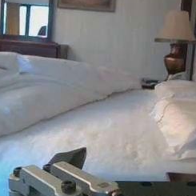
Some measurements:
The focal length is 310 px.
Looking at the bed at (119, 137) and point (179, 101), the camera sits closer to the bed at (119, 137).
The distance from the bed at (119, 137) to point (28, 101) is 39cm.
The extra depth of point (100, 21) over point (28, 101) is 306cm.
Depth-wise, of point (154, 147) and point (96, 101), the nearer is point (154, 147).
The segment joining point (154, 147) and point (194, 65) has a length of 219cm.
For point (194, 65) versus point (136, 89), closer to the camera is point (136, 89).
